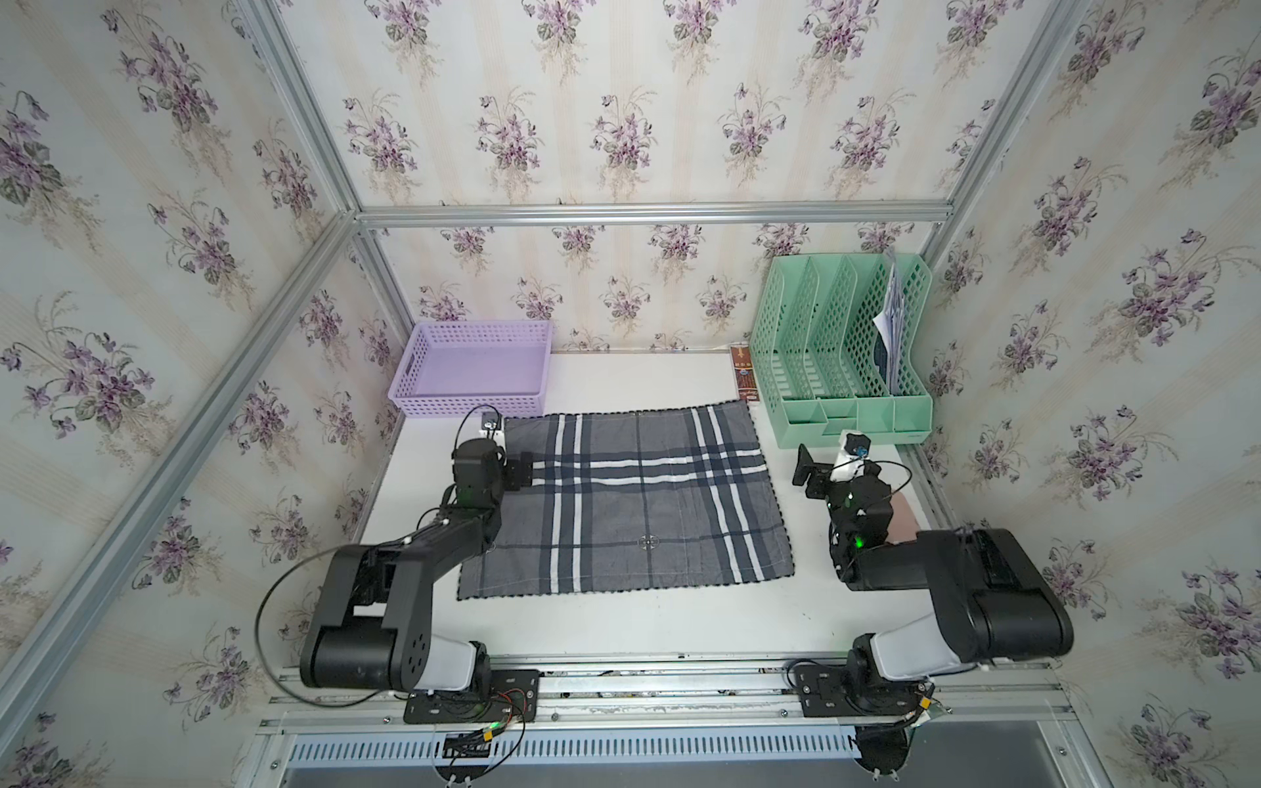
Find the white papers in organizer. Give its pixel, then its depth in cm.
(887, 325), 93.6 cm
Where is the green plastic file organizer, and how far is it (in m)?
(841, 347), 1.090 m
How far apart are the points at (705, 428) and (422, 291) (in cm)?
73.1
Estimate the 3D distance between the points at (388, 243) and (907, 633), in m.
1.144
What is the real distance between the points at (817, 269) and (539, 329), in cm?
66.3
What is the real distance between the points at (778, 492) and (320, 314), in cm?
94.8
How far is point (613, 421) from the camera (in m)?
1.092
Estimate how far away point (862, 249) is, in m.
1.066
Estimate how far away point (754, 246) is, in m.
1.064
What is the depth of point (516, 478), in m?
0.852
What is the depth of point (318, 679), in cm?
42.6
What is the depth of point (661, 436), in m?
1.061
